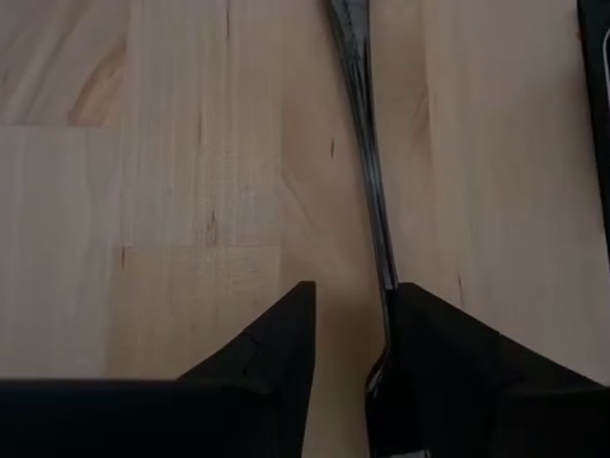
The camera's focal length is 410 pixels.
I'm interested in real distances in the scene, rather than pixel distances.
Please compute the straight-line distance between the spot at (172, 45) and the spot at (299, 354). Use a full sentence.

The spot at (172, 45) and the spot at (299, 354) sit about 3.8 inches from each other.

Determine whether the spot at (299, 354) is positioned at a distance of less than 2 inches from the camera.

No.

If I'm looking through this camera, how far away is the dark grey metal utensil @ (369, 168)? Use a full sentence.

The dark grey metal utensil @ (369, 168) has a depth from the camera of 4.7 inches.

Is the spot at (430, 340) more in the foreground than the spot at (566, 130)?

Yes.

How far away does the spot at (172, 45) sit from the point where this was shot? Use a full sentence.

By my estimate, the spot at (172, 45) is 4.8 inches from the camera.

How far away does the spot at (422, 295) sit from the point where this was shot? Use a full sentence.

The spot at (422, 295) lies at roughly 3.7 inches from the camera.

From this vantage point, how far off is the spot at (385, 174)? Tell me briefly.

The spot at (385, 174) is at a depth of 4.8 inches.

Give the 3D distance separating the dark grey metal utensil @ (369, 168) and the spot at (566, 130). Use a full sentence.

The 3D distance between the dark grey metal utensil @ (369, 168) and the spot at (566, 130) comes to 2.7 inches.

